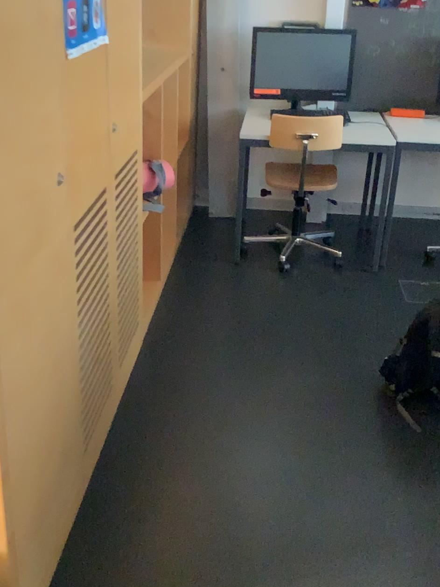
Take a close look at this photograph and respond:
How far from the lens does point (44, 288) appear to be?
1768 mm

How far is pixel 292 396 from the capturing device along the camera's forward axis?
2890 mm

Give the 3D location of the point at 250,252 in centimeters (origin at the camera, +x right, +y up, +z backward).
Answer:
(18, 23, -429)

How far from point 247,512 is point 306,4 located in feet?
10.7

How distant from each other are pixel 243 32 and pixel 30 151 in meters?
3.33

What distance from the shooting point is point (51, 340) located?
1.84 m

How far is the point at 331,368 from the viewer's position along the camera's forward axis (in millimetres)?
3109

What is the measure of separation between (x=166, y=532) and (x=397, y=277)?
2.33 metres

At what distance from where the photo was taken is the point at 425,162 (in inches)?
185

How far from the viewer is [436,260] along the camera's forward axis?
14.0 ft

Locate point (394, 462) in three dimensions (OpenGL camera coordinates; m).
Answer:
(0.59, -0.57, -2.53)

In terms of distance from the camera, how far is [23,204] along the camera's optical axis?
1.56m

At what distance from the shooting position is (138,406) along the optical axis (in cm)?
277

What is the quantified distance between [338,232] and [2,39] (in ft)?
11.3

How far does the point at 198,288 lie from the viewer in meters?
3.82

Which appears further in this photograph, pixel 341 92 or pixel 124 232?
pixel 341 92

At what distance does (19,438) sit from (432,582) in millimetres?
1183

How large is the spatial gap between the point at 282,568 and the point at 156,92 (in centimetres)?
224

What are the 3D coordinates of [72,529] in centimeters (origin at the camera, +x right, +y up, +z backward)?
(-43, -68, -214)
